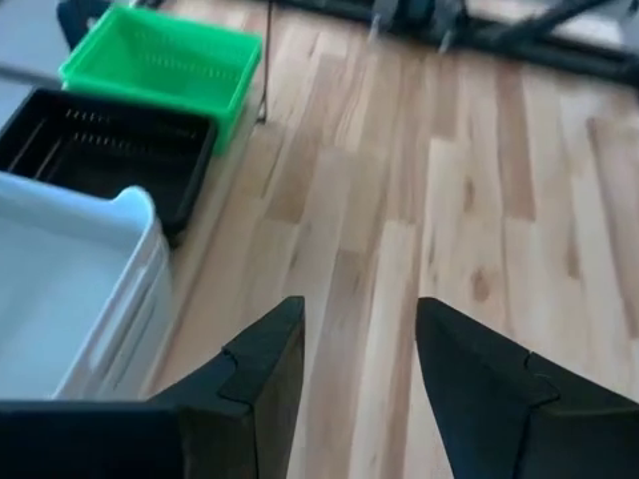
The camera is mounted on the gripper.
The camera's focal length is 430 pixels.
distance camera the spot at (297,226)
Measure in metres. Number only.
0.450
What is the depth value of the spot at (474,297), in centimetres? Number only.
43.0
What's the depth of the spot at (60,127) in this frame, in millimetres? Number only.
424
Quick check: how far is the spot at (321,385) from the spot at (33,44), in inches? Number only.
80.6
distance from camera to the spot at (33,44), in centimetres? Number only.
177.6
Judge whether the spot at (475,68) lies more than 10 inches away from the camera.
yes
